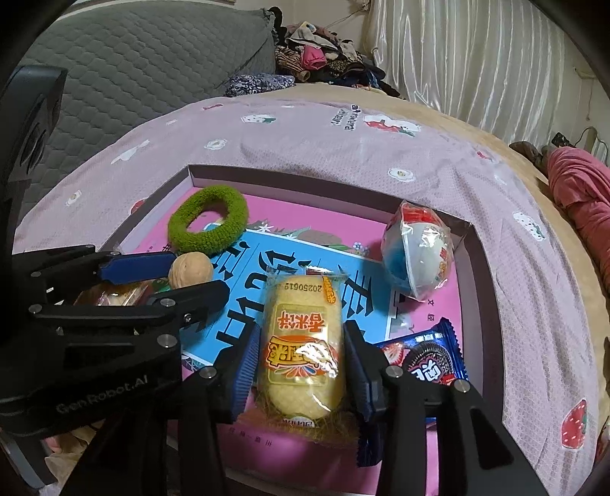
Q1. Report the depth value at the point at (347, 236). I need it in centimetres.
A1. Somewhere near 19.3 cm.

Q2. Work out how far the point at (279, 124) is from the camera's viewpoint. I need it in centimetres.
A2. I'd say 36.8 cm.

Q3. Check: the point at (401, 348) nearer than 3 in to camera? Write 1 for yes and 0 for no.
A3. 0

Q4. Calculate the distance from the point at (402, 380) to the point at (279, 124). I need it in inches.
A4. I'd say 16.9 in.

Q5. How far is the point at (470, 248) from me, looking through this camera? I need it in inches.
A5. 6.7 in from the camera.

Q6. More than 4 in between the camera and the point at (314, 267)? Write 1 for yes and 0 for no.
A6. 1

